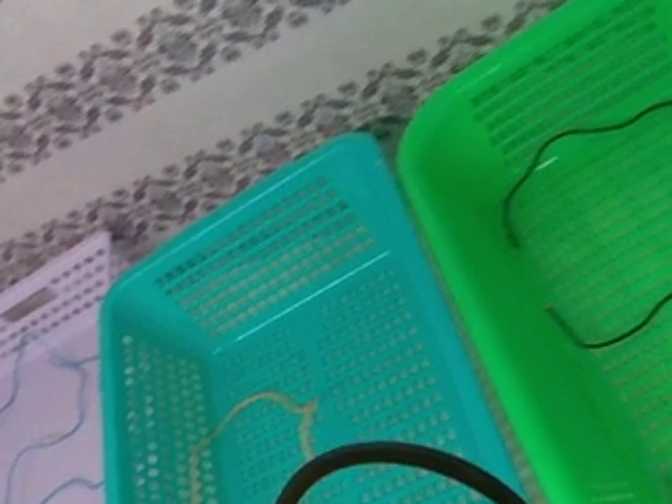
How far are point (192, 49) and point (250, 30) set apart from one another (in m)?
0.049

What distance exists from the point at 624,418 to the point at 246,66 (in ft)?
1.204

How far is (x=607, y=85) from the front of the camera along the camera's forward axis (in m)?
0.608

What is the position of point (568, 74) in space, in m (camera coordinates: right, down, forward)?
(0.162, -0.125, 0.599)

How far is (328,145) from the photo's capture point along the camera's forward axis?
61.8 cm

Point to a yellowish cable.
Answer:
(305, 425)

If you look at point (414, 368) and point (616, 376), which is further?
point (414, 368)

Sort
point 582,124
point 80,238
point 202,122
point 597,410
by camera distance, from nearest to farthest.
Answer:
point 597,410, point 582,124, point 202,122, point 80,238

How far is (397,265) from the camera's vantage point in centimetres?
65.7

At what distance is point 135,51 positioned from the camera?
2.042 ft

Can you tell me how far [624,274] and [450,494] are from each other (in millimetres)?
183

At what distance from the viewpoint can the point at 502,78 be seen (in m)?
0.592

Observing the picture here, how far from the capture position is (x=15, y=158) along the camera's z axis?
71.1 centimetres

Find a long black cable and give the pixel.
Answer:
(412,454)

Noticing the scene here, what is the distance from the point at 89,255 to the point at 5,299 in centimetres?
10.7

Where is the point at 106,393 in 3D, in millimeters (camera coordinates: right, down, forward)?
(-170, 105, 597)

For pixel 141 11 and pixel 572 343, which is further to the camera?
pixel 141 11

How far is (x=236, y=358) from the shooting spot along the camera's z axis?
69.2 centimetres

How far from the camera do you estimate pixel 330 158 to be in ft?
2.030
